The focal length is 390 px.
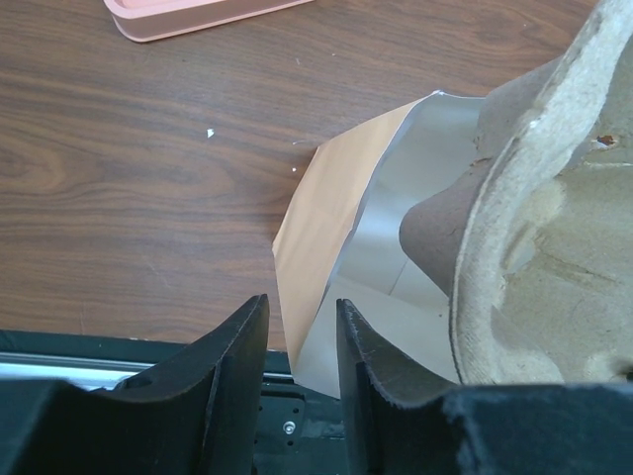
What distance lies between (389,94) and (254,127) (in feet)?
0.46

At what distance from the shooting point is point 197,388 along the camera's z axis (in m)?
0.07

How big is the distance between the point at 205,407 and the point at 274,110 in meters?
0.35

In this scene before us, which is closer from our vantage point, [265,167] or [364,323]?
[364,323]

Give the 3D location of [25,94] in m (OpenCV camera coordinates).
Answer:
(-0.267, -0.131, 0.342)

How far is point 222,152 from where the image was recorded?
0.38 m

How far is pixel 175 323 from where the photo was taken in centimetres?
39.7

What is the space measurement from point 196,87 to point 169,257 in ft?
0.55

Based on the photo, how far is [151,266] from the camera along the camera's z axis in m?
0.38

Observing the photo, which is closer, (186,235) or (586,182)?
(586,182)

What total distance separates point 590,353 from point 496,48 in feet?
1.25

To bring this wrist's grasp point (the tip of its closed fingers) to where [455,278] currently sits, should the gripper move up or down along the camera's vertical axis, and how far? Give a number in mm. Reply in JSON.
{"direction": "up", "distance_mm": 18}

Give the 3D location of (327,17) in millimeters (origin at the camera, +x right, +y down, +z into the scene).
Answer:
(5, -216, 370)

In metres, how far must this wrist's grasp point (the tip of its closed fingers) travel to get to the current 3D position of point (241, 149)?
0.27

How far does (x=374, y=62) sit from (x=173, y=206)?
0.804ft

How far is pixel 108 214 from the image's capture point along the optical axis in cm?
37.0

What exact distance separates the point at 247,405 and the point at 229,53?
1.139 ft

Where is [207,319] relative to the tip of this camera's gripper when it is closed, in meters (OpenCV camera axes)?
(-0.112, 0.057, 0.253)

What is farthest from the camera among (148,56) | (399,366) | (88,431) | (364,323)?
(148,56)

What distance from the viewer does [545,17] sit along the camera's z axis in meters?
0.40

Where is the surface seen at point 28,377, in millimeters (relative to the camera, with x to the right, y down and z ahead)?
(-295, 137, 382)

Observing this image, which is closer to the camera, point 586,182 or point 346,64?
point 586,182

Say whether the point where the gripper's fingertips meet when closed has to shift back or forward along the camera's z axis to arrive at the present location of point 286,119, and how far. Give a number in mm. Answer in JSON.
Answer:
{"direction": "forward", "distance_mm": 232}

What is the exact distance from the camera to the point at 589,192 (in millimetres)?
127

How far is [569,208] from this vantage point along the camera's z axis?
0.13 m

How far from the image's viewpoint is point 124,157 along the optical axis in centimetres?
36.3

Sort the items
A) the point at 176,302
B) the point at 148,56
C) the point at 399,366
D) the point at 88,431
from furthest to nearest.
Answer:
1. the point at 176,302
2. the point at 148,56
3. the point at 399,366
4. the point at 88,431
